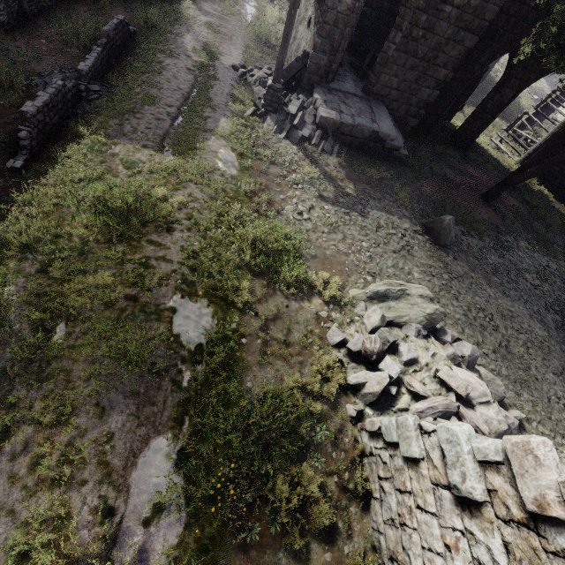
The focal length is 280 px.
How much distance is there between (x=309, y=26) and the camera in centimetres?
1170

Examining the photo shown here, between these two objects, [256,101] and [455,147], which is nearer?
[256,101]

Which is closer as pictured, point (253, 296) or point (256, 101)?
point (253, 296)

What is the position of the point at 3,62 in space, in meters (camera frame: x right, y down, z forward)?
(-8.52, -6.72, 8.62)

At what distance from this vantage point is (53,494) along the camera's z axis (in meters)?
3.71

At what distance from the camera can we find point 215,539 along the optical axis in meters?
3.97

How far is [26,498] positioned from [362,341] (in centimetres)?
579

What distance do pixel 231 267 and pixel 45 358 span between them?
3.75 m

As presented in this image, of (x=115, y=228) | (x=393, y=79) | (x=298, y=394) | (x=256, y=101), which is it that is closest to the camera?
(x=298, y=394)

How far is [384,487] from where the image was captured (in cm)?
447

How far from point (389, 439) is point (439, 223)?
7850 mm

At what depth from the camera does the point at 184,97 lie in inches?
404

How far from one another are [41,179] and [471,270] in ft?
42.0

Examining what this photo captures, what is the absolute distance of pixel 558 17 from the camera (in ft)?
25.9

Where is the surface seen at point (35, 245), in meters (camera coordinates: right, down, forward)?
(-4.79, -0.71, 5.48)

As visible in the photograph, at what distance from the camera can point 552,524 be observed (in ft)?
7.93

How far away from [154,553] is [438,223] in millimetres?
10809

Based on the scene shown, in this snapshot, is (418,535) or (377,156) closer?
(418,535)

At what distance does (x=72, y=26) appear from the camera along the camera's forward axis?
1098 centimetres

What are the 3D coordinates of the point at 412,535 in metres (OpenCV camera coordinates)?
(1.75, 3.40, 3.80)

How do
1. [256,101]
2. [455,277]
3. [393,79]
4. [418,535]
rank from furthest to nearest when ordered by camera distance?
[393,79] > [256,101] > [455,277] > [418,535]

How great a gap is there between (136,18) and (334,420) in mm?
17588

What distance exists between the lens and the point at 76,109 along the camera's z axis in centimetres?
834
